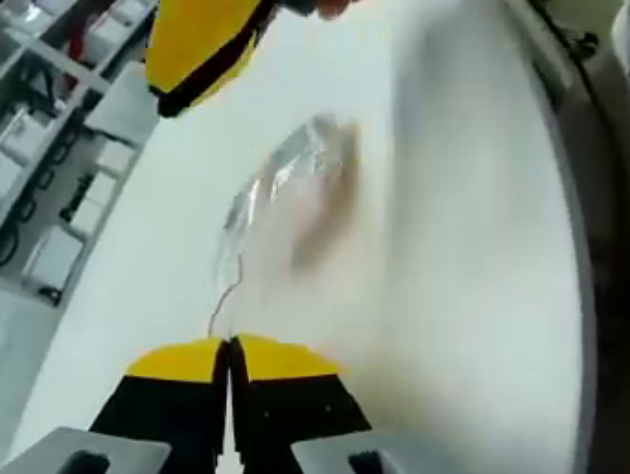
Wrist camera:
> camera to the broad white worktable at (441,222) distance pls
125 mm
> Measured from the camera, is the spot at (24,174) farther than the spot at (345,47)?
yep
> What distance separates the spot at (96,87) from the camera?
2246 mm
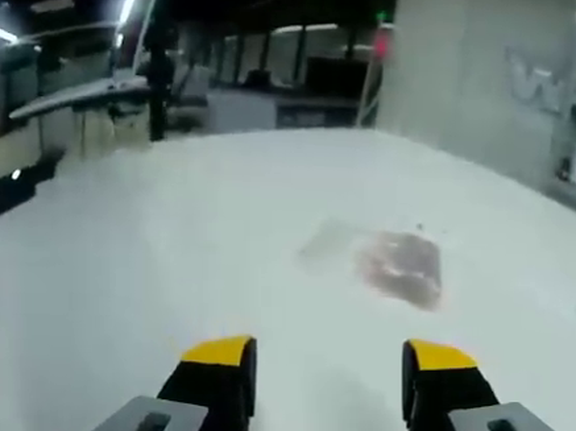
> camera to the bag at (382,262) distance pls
239 mm
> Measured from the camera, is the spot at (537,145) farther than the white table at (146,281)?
yep
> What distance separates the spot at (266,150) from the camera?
531 mm
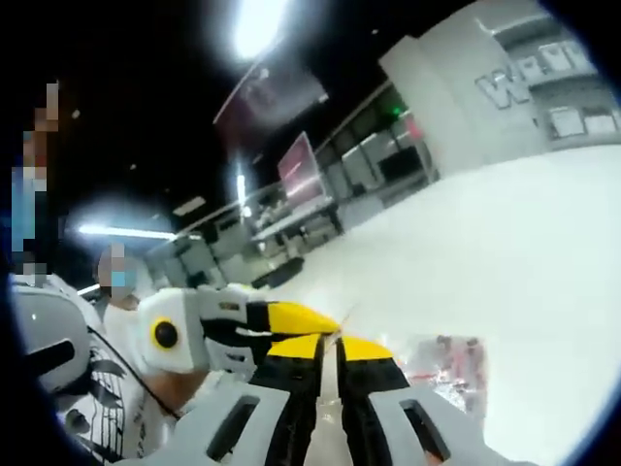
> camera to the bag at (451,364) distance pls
109 mm
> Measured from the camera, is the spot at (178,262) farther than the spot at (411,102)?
yep
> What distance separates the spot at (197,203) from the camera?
3846 mm
